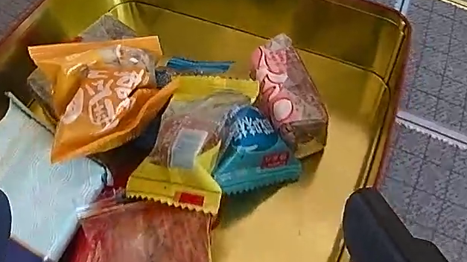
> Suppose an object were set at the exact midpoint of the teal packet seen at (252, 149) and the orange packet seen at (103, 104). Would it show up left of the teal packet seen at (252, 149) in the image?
yes
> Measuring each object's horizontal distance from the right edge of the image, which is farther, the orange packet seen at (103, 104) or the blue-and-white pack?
the blue-and-white pack
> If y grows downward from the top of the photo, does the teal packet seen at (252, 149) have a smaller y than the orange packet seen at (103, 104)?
no
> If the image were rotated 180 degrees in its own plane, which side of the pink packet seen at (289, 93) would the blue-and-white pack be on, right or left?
right
